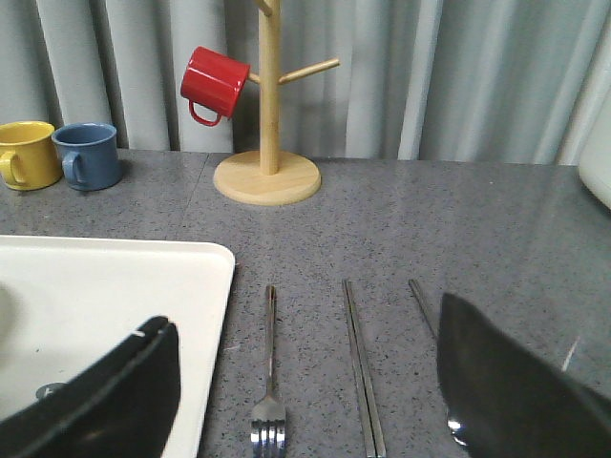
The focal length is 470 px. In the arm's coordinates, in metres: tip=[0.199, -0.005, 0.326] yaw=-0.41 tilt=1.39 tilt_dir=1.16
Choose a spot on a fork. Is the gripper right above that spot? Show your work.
Fork: at (268, 436)
Where the gripper would land: below the picture
Offset right in the picture: about -0.029 m
Offset up in the picture: about 0.118 m
Picture right, in the arm's axes = (cos(yaw), sin(yaw)) = (cos(-0.41), sin(-0.41)) = (0.917, -0.399)
Picture up, in the arm's axes = (-sin(yaw), cos(yaw)) = (0.399, 0.917)
Move = offset right * picture right + offset up * picture up = -0.029 * (0.917, -0.399) + 0.118 * (0.399, 0.917) = (0.020, 0.120) m
Goal = tip + move = (0.199, -0.005) + (0.020, 0.120) = (0.219, 0.115) m
Length of the move = sqrt(0.020^2 + 0.120^2) = 0.122 m
Lined up (within 0.02 m)? 0.122 >= 0.02, so no
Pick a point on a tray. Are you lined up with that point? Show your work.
Tray: at (74, 295)
Where the gripper would land: below the picture
Offset right in the picture: about -0.219 m
Offset up in the picture: about 0.258 m
Picture right, in the arm's axes = (cos(yaw), sin(yaw)) = (cos(-0.41), sin(-0.41)) = (0.917, -0.399)
Picture up, in the arm's axes = (-sin(yaw), cos(yaw)) = (0.399, 0.917)
Move = offset right * picture right + offset up * picture up = -0.219 * (0.917, -0.399) + 0.258 * (0.399, 0.917) = (-0.098, 0.324) m
Goal = tip + move = (0.199, -0.005) + (-0.098, 0.324) = (0.101, 0.319) m
Length of the move = sqrt((-0.098)^2 + 0.324^2) = 0.338 m
Lined up (within 0.02 m)? 0.338 >= 0.02, so no
